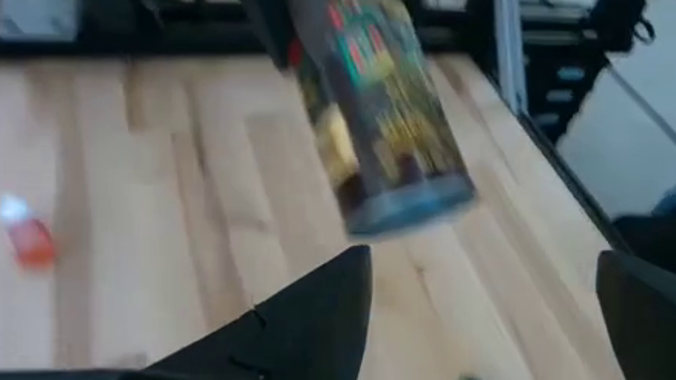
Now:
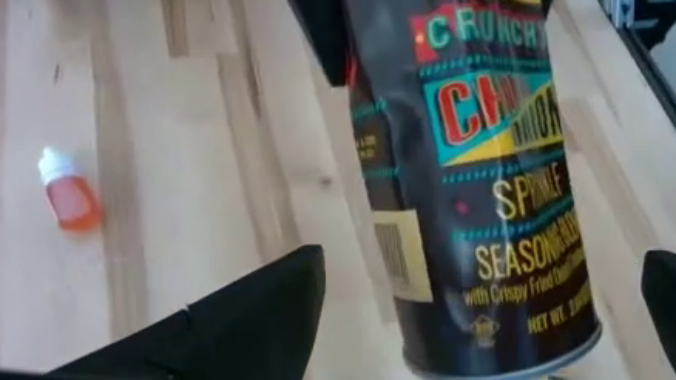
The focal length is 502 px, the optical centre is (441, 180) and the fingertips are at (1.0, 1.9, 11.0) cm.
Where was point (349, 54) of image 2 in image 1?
[294, 43]
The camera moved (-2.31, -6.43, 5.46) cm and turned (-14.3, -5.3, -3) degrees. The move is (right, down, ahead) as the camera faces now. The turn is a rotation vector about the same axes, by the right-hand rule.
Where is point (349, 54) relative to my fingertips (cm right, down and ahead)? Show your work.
Match in image 1: (294, 43)
Lens distortion: small
Corrected for the turn = (294, 43) rotated by (14.3, 5.3, 3) degrees = (342, -107)
Disparity in y = -107 - 54 = -161 px
Pixels from centre = -107 - 180 = -287 px
Depth = (focal length * move down - pixels from centre * move ahead) / disparity = (502 * (-6.43) - (-287) * 5.46) / (-161) = (-3227.86 - (-1567.02)) / (-161) = -1660.84 / (-161) = 10.3 cm
Right of the camera = (x - centre x) * depth / focal length = (349 - 441) * 10.3 / 502 = -1.9 cm
Down from the camera = (y - centre y) * depth / focal length = (54 - 180) * 10.3 / 502 = -2.6 cm
From the fingertips = (right, down, depth) - fingertips = (-1.9, -2.6, 10.3) - (1.0, 1.9, 11.0) = (-2.9, -4.5, -0.7) cm
Between the fingers? no
